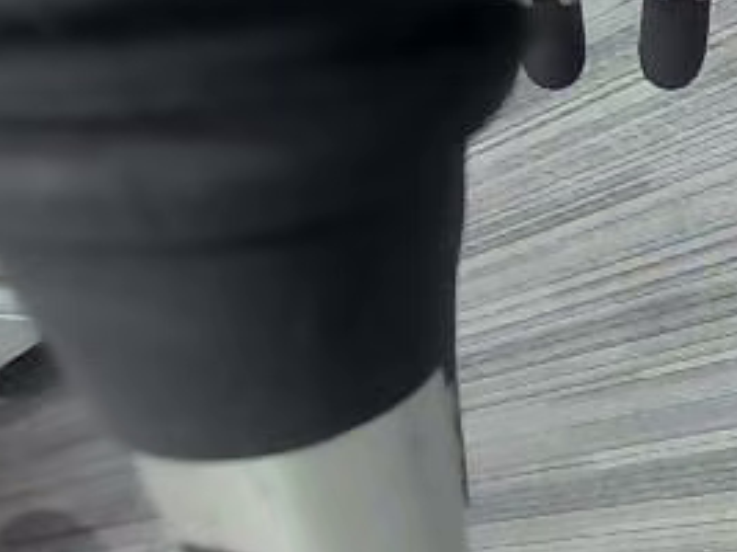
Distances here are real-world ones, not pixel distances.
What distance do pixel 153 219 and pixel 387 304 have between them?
0.019 metres

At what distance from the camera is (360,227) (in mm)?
64

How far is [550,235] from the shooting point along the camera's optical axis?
769mm

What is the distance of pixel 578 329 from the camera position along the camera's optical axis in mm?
732

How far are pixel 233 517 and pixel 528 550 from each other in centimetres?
73.8

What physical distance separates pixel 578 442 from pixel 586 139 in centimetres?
27.8

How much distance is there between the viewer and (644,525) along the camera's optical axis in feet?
2.165

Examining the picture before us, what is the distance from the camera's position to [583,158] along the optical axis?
0.746 meters

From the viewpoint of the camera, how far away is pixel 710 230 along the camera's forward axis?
0.634 m

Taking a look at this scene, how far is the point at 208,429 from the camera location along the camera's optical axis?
0.071 meters

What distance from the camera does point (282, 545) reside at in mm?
75

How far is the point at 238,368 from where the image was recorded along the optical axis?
0.067m

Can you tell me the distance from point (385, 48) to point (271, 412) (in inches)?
1.19

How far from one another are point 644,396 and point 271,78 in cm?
66.8

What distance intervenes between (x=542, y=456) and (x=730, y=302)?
0.236 metres

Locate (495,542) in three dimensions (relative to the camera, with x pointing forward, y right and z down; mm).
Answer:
(789, 121, 257)

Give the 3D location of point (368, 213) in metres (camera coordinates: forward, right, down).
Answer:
(0.064, 0.000, -0.005)

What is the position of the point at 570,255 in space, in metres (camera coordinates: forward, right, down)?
(0.748, 0.184, -0.019)
